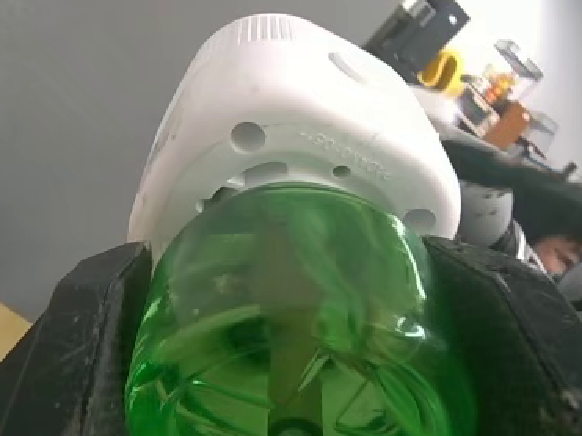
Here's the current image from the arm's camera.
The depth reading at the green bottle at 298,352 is 7.6 centimetres.
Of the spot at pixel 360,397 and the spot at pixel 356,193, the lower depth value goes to the spot at pixel 360,397.
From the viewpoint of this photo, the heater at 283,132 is 9.8 centimetres away.
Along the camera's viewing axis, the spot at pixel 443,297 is 8.7 centimetres out.
